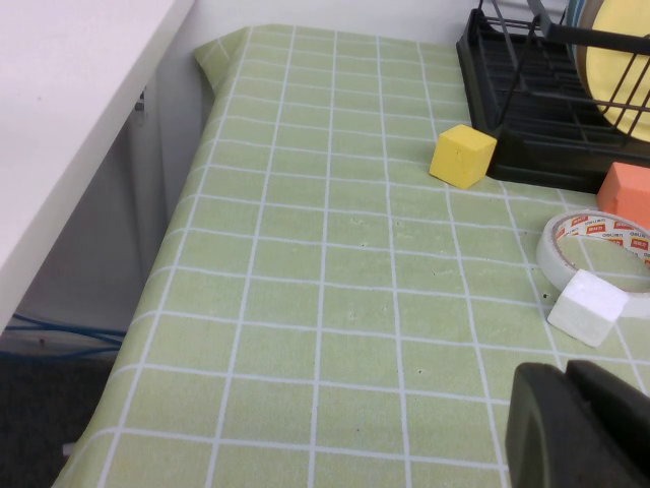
Along the camera's viewing axis, the spot at (503, 154) is 52.5 centimeters out.
Along the camera's viewing axis, the spot at (324, 440) is 32.4 centimeters out.
Along the camera's viewing axis, the spot at (645, 200) is 48.1 centimeters out.
Along the camera's viewing axis, the spot at (505, 247) is 46.6 centimeters out.
